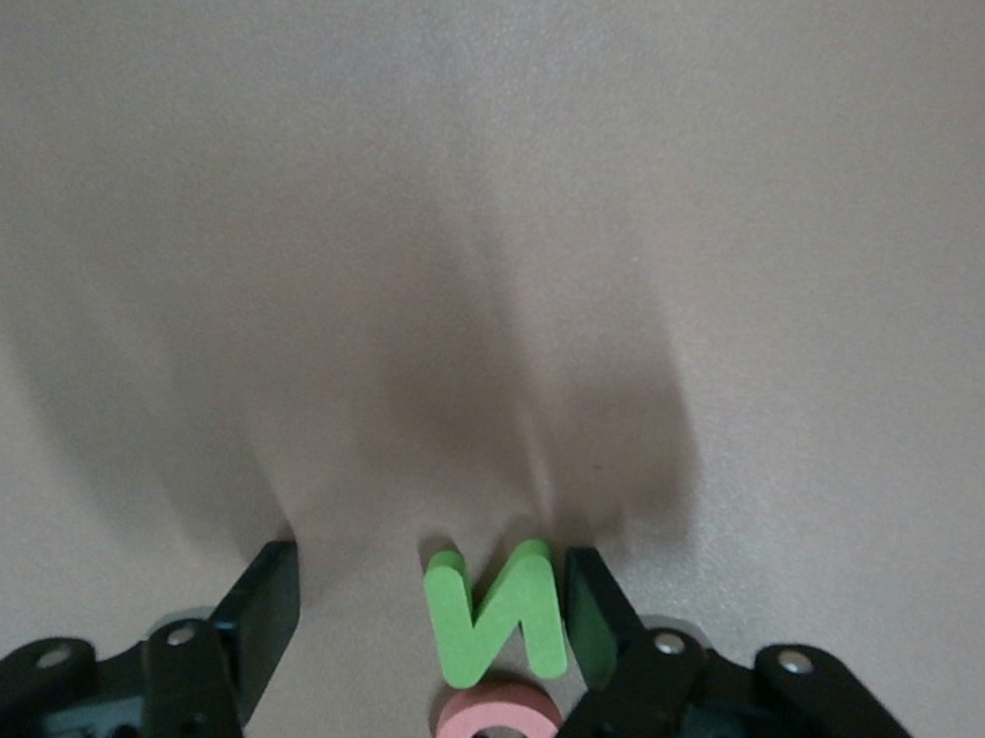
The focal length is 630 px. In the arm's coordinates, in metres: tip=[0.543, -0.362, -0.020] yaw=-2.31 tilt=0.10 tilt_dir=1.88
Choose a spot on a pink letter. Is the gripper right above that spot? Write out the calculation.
Pink letter: pixel (498, 714)
Going straight down, the gripper lands at: (431, 593)
Offset right in the picture ~ 0.017 m
Offset up in the picture ~ -0.021 m
Picture right, in the arm's axes = (cos(yaw), sin(yaw)) = (cos(-2.31), sin(-2.31)) = (-0.674, -0.739)
Picture up, in the arm's axes = (-sin(yaw), cos(yaw)) = (0.739, -0.674)
Move = offset right * picture right + offset up * picture up = 0.017 * (-0.674, -0.739) + (-0.021) * (0.739, -0.674) = (-0.027, 0.002) m
New position = tip + move = (0.543, -0.362) + (-0.027, 0.002) = (0.516, -0.360) m
Length of the move = sqrt((-0.027)**2 + 0.002**2) = 0.027 m
Lined up (within 0.02 m)? 0.027 >= 0.02, so no
